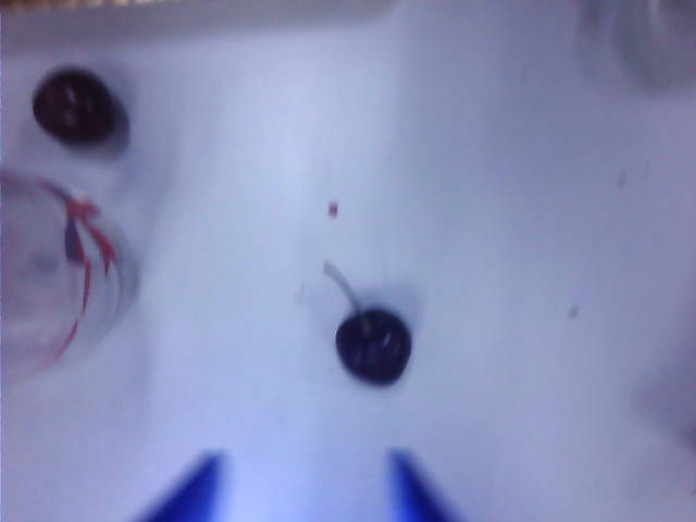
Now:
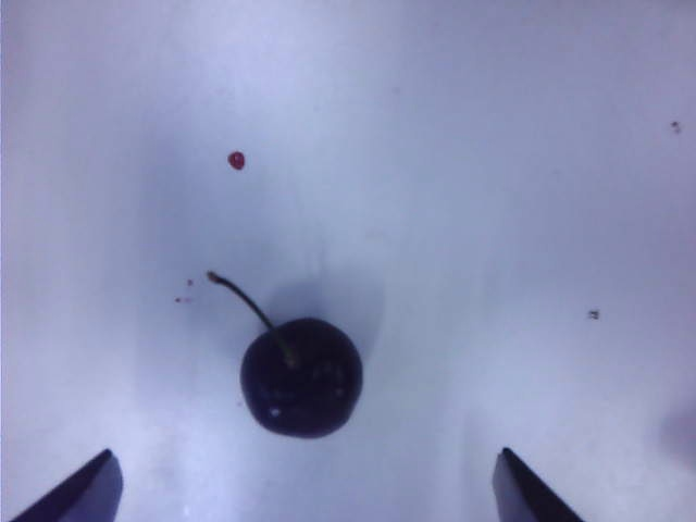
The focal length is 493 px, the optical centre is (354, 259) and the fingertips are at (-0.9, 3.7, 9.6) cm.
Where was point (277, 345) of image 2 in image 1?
[360, 320]
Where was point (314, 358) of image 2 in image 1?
[382, 327]
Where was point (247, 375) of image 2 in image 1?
[340, 339]
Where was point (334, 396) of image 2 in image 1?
[393, 353]
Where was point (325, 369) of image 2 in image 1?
[388, 337]
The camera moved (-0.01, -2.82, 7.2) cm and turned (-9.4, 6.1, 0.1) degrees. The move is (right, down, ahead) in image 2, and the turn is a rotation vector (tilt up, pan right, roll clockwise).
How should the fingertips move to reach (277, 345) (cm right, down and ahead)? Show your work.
Match in image 1: (360, 320)
Lens distortion: small
With the camera's turn undone = (360, 320) rotated by (9.4, -6.1, -0.1) degrees = (307, 239)
Shift in y = 239 − 345 = -106 px
Pixels from centre = 239 − 259 = -20 px
Depth = (focal length × move down − pixels from centre × move ahead) / shift = (493 × (-2.82) − (-20) × 7.2) / (-106) = (-1390.26 − (-144)) / (-106) = -1246.26 / (-106) = 11.8 cm
Right of the camera = (x − centre x) × depth / focal length = (277 − 354) × 11.8 / 493 = -1.8 cm
Down from the camera = (y − centre y) × depth / focal length = (345 − 259) × 11.8 / 493 = 2.1 cm
Offset = (right, down, depth) − fingertips = (-1.8, 2.1, 11.8) − (-0.9, 3.7, 9.6) = (-0.9, -1.6, 2.2) cm
Between the fingers? no
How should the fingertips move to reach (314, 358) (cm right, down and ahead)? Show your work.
Match in image 1: (382, 327)
Lens distortion: small
With the camera's turn undone = (382, 327) rotated by (9.4, -6.1, -0.1) degrees = (329, 246)
Shift in y = 246 − 358 = -112 px
Pixels from centre = 246 − 259 = -13 px
Depth = (focal length × move down − pixels from centre × move ahead) / shift = (493 × (-2.82) − (-13) × 7.2) / (-112) = (-1390.26 − (-93.6)) / (-112) = -1296.66 / (-112) = 11.6 cm
Right of the camera = (x − centre x) × depth / focal length = (314 − 354) × 11.6 / 493 = -0.9 cm
Down from the camera = (y − centre y) × depth / focal length = (358 − 259) × 11.6 / 493 = 2.3 cm
Offset = (right, down, depth) − fingertips = (-0.9, 2.3, 11.6) − (-0.9, 3.7, 9.6) = (0.0, -1.4, 2.0) cm
Between the fingers? no
